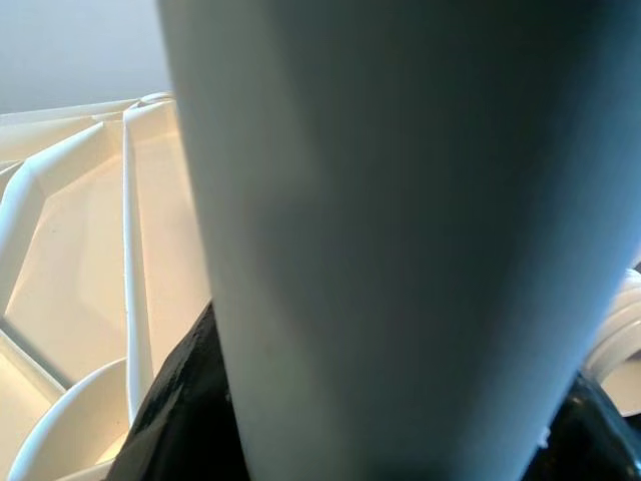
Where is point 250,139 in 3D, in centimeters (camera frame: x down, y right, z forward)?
(-1.6, -1.2, 6.8)

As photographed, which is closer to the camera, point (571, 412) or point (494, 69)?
point (494, 69)

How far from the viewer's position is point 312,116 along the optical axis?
45 mm

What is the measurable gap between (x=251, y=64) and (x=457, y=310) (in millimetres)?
48

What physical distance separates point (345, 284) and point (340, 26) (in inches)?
1.18

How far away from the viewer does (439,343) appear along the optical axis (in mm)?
52

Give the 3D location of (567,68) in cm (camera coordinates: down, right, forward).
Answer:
(-1.7, 2.5, 4.1)

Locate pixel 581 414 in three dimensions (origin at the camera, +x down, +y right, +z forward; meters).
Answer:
(0.027, 0.040, 0.061)

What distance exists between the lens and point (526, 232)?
47 millimetres

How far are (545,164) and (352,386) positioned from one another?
1.45 inches

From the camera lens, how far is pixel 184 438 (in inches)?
2.29

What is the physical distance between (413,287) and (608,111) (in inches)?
1.12

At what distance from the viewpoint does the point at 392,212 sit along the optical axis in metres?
0.048

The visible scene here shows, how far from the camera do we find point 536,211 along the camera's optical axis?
46 millimetres

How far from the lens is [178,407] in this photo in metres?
0.060

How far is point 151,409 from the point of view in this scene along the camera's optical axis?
6.2 cm

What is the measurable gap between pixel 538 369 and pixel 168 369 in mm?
57

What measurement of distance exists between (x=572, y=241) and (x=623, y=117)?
15 millimetres

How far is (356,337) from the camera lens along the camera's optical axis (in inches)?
2.11
